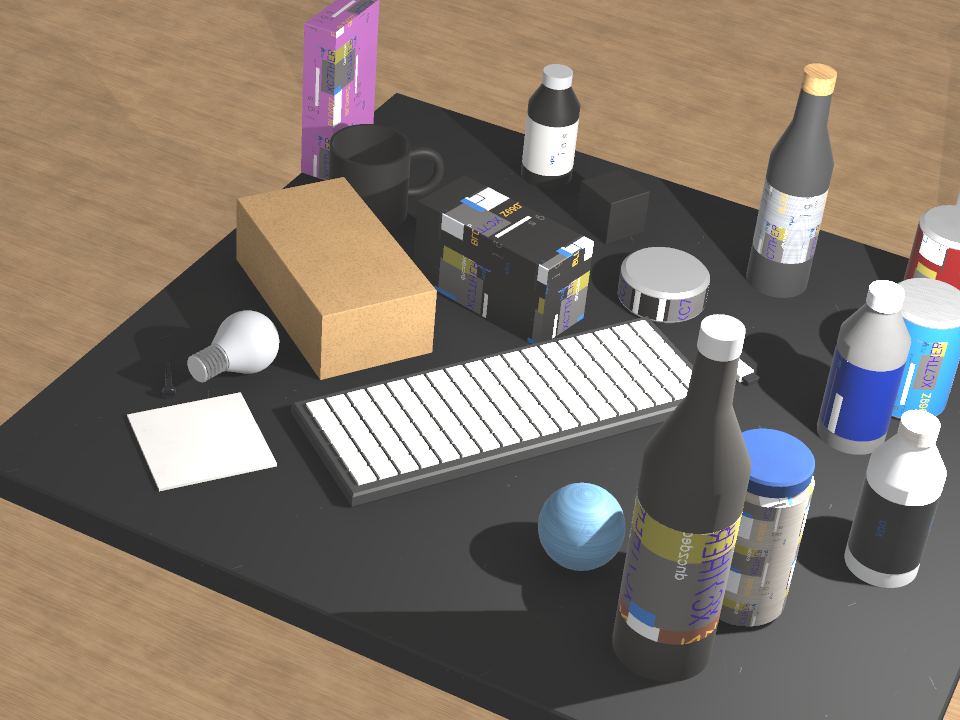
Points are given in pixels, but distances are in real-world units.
Pixel (932, 326) to pixel (539, 413), how far? Answer: 0.35m
Can you tell how far pixel (243, 86) is from the camera? Answer: 3.42m
Distance from camera to the tile located at (200, 441): does it exceed 0.69m? Yes or no? Answer: Yes
How far do you reckon the tile located at (200, 441) is from the box located at (502, 259)? Answer: 0.33m
whats closer to the camera the box located at (502, 259) or pixel (191, 27) Answer: The box located at (502, 259)
Let me know the depth of the bottle located at (795, 192). Answer: 1.73m
Of pixel (771, 432) and pixel (44, 702), which sits deeper in the scene? Answer: Pixel (44, 702)
Tell me the distance from the viewpoint to pixel (539, 413). Answer: 1.60m
